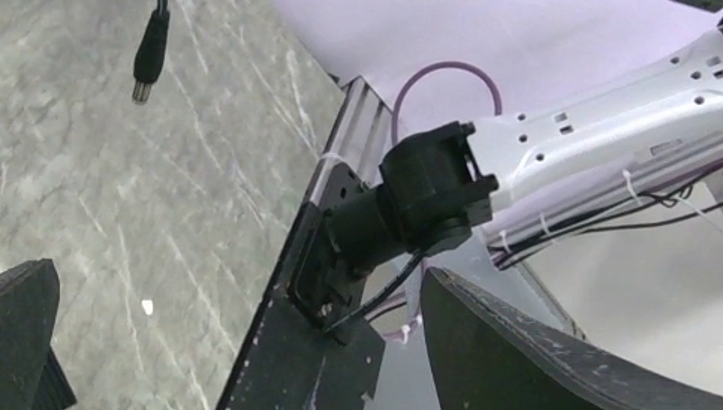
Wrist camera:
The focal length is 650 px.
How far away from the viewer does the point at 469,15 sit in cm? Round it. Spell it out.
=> Seventy-four centimetres
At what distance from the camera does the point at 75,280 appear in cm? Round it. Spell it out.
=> Thirty-five centimetres
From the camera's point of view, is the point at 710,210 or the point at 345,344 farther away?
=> The point at 710,210
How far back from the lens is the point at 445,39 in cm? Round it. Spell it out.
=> Seventy-seven centimetres
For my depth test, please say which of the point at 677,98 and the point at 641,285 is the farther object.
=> The point at 641,285
